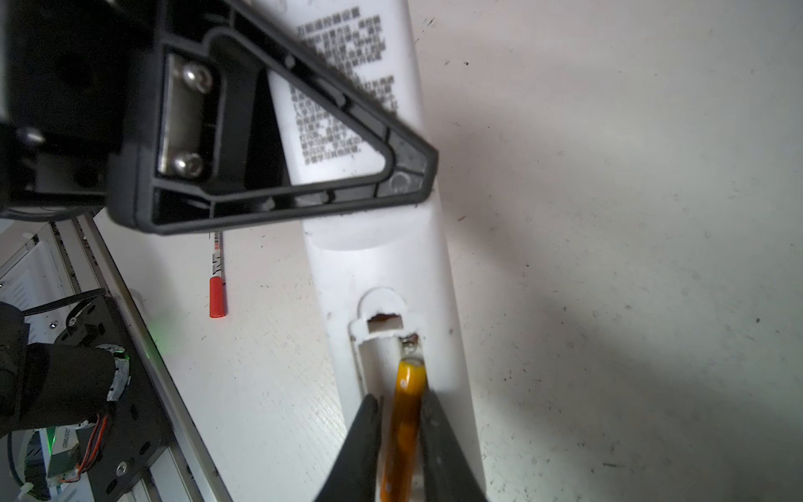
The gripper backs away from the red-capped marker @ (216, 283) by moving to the right.
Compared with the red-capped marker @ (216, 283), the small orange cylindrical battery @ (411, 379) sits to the right in the photo.
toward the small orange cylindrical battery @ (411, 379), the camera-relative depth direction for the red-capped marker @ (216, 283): closer
